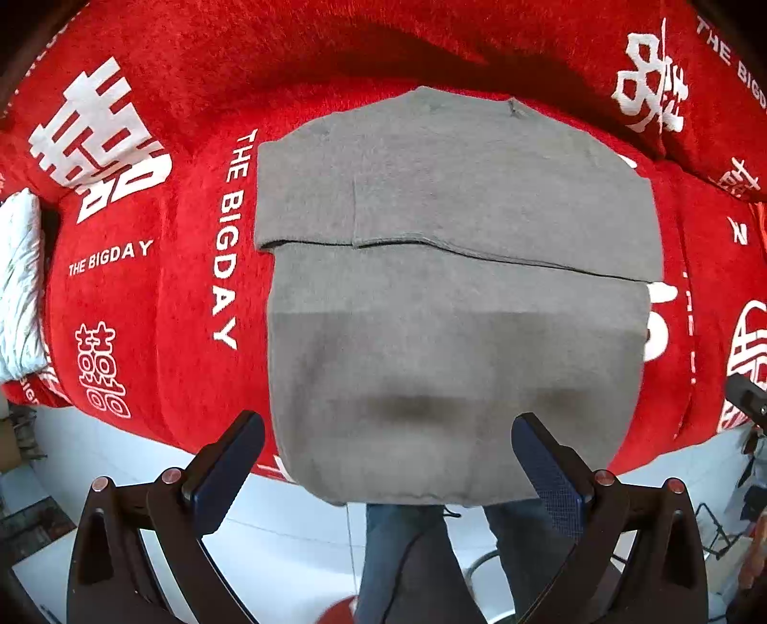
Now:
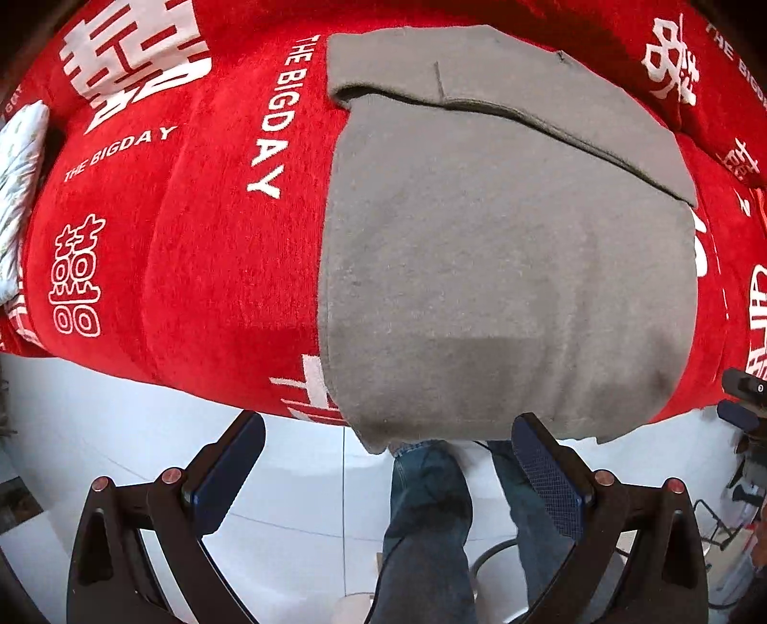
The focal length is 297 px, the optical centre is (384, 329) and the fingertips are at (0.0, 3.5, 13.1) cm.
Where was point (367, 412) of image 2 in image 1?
[323, 495]
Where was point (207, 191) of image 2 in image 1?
[186, 331]
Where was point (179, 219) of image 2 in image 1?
[171, 350]
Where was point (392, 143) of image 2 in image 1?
[311, 300]
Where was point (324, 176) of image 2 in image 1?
[264, 334]
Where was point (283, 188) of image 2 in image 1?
[238, 341]
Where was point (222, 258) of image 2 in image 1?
[208, 391]
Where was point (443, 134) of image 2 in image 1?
[357, 285]
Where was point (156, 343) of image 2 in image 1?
[175, 432]
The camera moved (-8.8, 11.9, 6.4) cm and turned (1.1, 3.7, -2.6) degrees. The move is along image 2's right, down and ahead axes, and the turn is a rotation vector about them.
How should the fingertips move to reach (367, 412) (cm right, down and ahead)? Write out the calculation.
Same point in image 1: (323, 495)
Lens distortion: too large to triangulate
Estimated depth ≈ 21.0 cm
Right of the camera = (x - centre x) · depth / focal length = (367 - 384) · 21.0 / 297 = -1.2 cm
Down from the camera = (y - centre y) · depth / focal length = (412 - 329) · 21.0 / 297 = 5.9 cm
From the fingertips = (right, down, depth) - fingertips = (-1.2, 5.9, 21.0) - (0.0, 3.5, 13.1) = (-1.2, 2.4, 7.9) cm
If I closed now, would that point be between the fingertips? no
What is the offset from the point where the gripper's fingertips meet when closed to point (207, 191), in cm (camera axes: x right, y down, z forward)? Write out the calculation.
Same point in image 1: (186, 331)
Lens distortion: too large to triangulate
Estimated depth ≈ 20.7 cm
Right of the camera ≈ -15.6 cm
Down from the camera ≈ -12.2 cm
From the fingertips = (right, down, depth) - fingertips = (-15.6, -12.2, 20.7) - (0.0, 3.5, 13.1) = (-15.6, -15.7, 7.6) cm
If I closed now, would that point be between the fingertips? no
